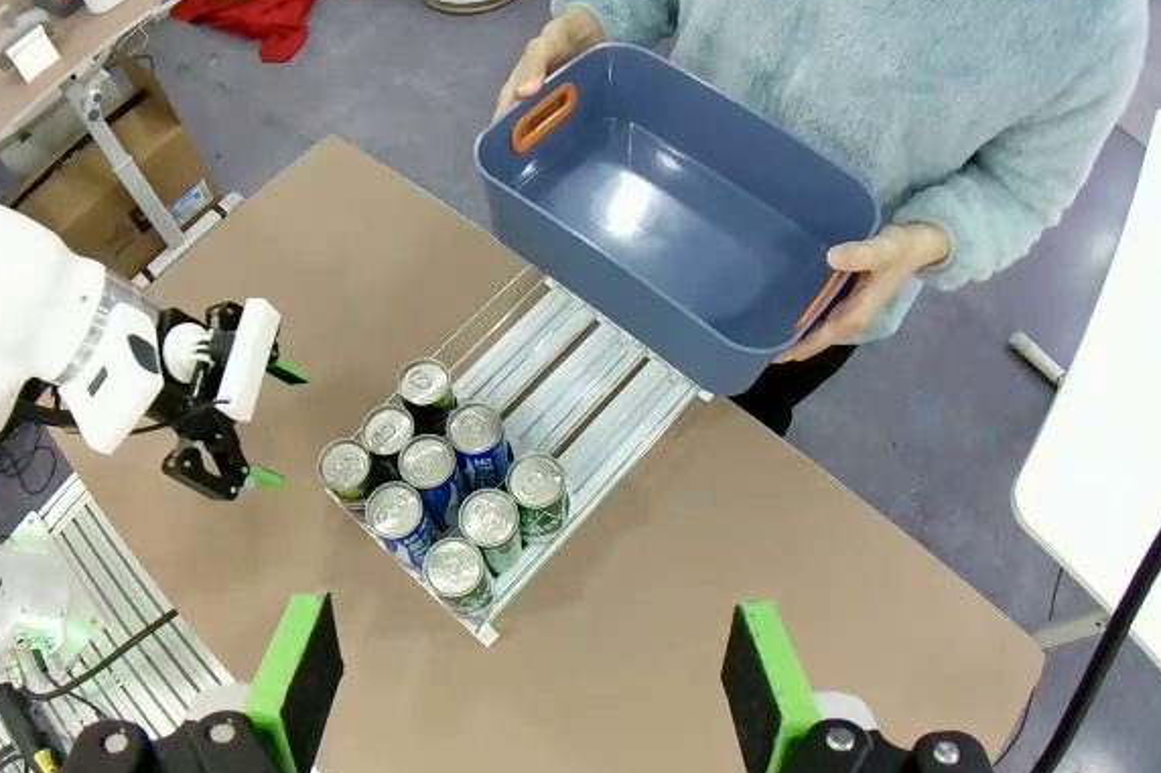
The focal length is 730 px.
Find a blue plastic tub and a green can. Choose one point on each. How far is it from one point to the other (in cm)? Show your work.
Blue plastic tub: pixel (687, 216), depth ≈ 63.6 cm
Green can: pixel (536, 483), depth ≈ 63.2 cm
Gap in the image plane ≈ 27.6 cm
Depth gap = 63.6 − 63.2 = 0.4 cm
Distance = √(gap in the image plane² + depth gap²) = √(27.6² + 0.4²) = 27.6 cm
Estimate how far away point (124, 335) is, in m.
0.410
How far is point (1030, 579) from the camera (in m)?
1.557
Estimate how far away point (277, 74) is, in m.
2.374
